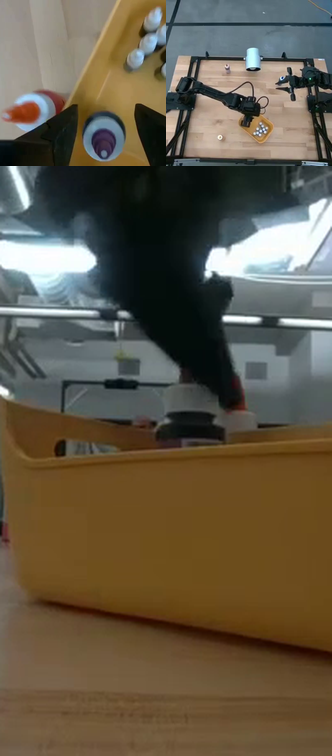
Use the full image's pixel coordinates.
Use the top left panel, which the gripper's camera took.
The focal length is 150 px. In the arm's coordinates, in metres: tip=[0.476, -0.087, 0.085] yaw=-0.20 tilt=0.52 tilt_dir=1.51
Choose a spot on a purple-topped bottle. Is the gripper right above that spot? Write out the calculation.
Purple-topped bottle: at (103, 136)
Going straight down, the gripper lands at: (108, 110)
Offset right in the picture ~ -0.003 m
Offset up in the picture ~ -0.016 m
Picture right, in the arm's axes = (cos(yaw), sin(yaw)) = (cos(-0.20), sin(-0.20)) = (0.980, -0.199)
Picture up, in the arm's axes = (-sin(yaw), cos(yaw)) = (0.199, 0.980)
Move = offset right * picture right + offset up * picture up = -0.003 * (0.980, -0.199) + (-0.016) * (0.199, 0.980) = (-0.006, -0.015) m
Target = tip + move = (0.476, -0.087) + (-0.006, -0.015) = (0.470, -0.102) m
Distance to move = sqrt((-0.006)**2 + (-0.015)**2) = 0.016 m
Lined up (within 0.02 m)? 0.016 < 0.02, so yes
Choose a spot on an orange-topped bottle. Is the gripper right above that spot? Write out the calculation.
Orange-topped bottle: at (28, 110)
Going straight down, the gripper lands at: (108, 110)
Offset right in the picture ~ -0.052 m
Offset up in the picture ~ 0.001 m
Picture right, in the arm's axes = (cos(yaw), sin(yaw)) = (cos(-0.20), sin(-0.20)) = (0.980, -0.199)
Picture up, in the arm's axes = (-sin(yaw), cos(yaw)) = (0.199, 0.980)
Move = offset right * picture right + offset up * picture up = -0.052 * (0.980, -0.199) + 0.001 * (0.199, 0.980) = (-0.051, 0.011) m
Target = tip + move = (0.476, -0.087) + (-0.051, 0.011) = (0.425, -0.076) m
Distance to move = sqrt((-0.051)**2 + 0.011**2) = 0.052 m
Lined up (within 0.02 m)? 0.052 >= 0.02, so no
